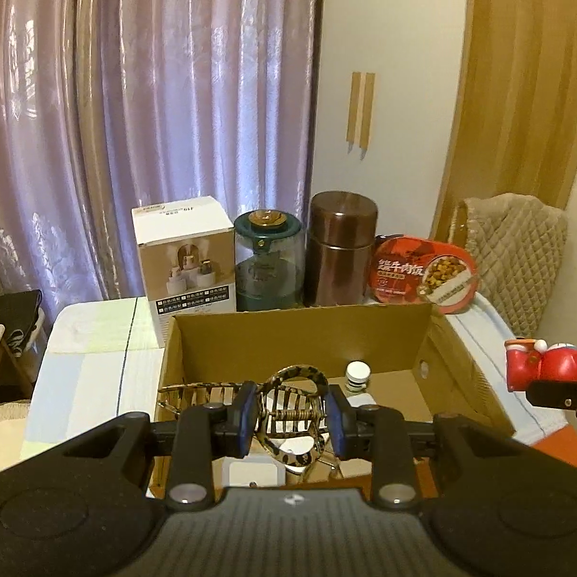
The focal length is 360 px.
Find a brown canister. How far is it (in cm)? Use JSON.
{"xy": [343, 219], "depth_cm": 50.8}
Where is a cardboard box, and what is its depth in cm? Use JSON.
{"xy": [186, 251], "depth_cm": 44.6}
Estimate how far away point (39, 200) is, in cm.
111.3
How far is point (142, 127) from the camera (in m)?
1.104
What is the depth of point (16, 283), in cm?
127.5
